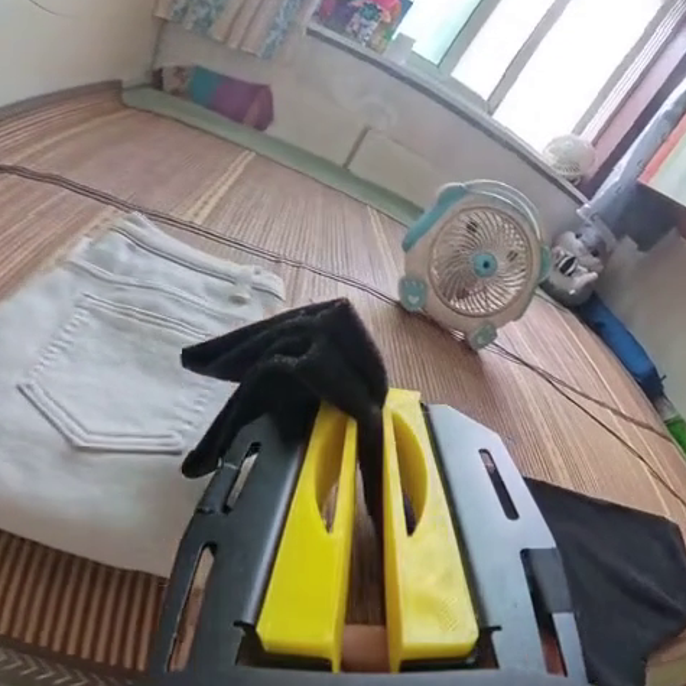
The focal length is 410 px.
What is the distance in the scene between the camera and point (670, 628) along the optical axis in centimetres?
44.7

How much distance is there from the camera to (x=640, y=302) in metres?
1.76

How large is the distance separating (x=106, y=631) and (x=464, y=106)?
2.02 m

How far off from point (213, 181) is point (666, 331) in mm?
2009

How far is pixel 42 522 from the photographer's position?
215 mm

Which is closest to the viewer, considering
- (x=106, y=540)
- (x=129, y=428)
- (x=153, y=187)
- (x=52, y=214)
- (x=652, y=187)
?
(x=106, y=540)

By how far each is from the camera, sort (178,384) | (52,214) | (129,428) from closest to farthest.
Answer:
1. (129,428)
2. (178,384)
3. (52,214)

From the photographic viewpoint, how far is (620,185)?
153.9 cm

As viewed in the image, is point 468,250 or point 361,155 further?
point 361,155

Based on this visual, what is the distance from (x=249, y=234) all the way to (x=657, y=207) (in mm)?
1850

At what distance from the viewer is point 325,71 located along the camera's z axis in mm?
1514

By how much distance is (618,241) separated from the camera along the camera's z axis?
181.5cm

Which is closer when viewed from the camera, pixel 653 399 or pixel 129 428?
pixel 129 428

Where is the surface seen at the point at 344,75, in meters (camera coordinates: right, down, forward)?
(-0.009, -1.123, 1.530)

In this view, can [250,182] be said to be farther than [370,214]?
No

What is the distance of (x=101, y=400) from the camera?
0.29 meters

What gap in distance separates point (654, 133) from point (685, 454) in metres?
1.40

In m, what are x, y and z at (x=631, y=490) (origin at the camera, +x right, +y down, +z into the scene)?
(0.698, 0.332, 0.779)

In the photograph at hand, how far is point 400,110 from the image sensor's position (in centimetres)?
162.0

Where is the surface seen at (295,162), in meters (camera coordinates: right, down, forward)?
(-0.183, -0.684, 1.475)

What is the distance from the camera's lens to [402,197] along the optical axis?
1825 mm

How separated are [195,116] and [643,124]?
207.7cm

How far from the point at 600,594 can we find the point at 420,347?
0.56m
